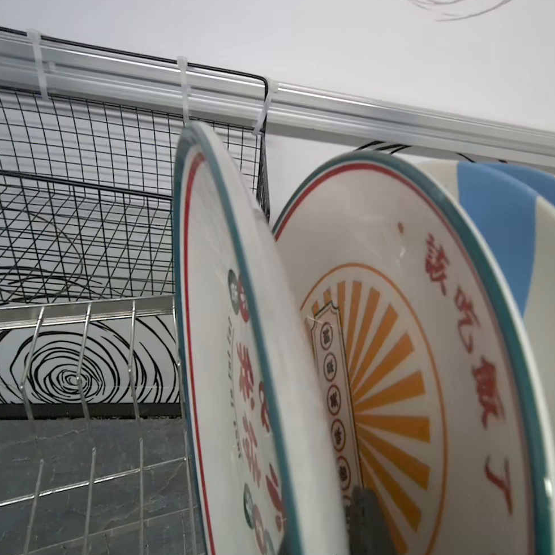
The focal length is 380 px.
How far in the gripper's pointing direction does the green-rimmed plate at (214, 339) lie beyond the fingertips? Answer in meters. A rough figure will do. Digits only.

0.09

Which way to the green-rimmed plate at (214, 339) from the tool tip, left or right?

left

